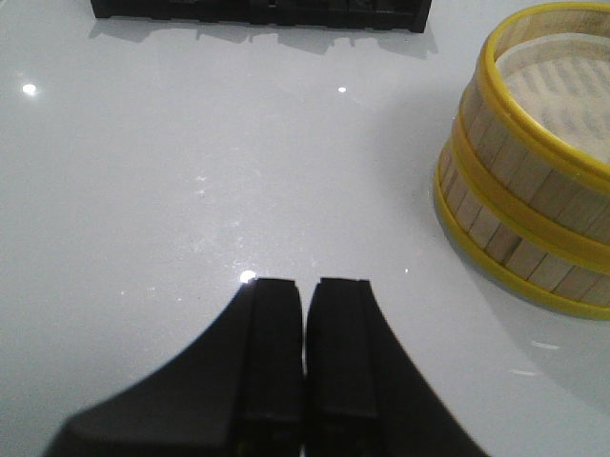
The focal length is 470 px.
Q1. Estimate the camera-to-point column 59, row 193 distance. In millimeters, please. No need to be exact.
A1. 393

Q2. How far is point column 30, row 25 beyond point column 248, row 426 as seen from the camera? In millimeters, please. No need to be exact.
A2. 481

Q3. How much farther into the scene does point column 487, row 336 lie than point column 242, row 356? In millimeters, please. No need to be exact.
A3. 251

